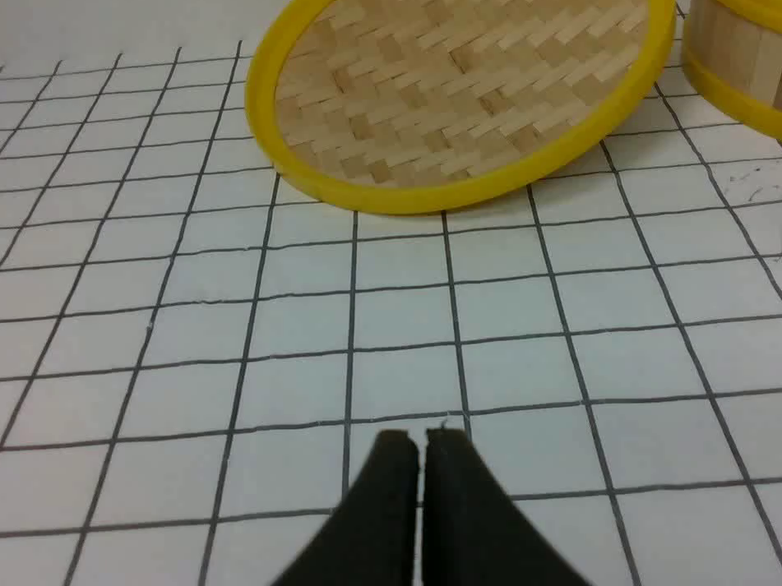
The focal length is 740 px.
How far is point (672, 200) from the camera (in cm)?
38.3
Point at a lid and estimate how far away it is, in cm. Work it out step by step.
Location: (451, 102)
Edges: (245, 104), (637, 104)
Size in the image = 637 − 245 = 392 px
Real size ≈ 23.0 cm
Distance = focal length × real size ÷ size in the image = 740 × 23.0 ÷ 392 = 43.4 cm
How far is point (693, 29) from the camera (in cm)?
46.1
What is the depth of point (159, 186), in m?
0.434
